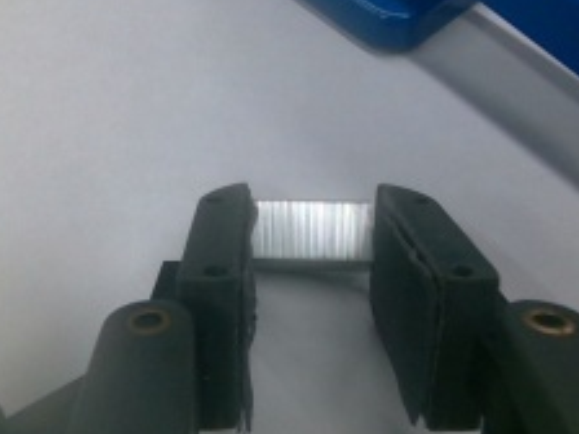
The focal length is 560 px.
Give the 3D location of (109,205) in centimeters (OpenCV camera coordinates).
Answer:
(-3.9, -0.3, 11.9)

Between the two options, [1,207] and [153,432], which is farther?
[1,207]

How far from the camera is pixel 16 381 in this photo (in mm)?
102

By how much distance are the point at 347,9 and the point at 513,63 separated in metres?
0.044

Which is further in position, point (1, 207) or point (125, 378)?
point (1, 207)

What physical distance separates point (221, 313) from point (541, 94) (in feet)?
0.350

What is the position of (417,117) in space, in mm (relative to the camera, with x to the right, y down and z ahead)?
(30, -24, 133)

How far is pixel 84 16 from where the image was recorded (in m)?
0.143

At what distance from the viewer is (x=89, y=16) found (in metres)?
0.143

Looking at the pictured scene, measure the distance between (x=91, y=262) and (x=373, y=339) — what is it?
58 mm

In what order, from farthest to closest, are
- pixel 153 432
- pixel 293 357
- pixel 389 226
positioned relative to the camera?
pixel 293 357, pixel 389 226, pixel 153 432

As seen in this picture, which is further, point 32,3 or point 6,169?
point 32,3

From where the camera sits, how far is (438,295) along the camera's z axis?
7.0 centimetres

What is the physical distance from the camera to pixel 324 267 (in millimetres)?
97

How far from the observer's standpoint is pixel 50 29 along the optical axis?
14.1cm

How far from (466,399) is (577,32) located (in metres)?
0.078

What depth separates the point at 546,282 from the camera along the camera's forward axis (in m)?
0.116

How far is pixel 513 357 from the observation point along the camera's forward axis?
0.208 feet

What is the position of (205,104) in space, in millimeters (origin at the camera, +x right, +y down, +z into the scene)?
(-20, -27, 132)

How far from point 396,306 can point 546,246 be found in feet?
0.173

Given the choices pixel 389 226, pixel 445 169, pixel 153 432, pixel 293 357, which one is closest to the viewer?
pixel 153 432

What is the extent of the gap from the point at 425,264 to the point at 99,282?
67 mm

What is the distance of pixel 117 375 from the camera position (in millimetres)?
57
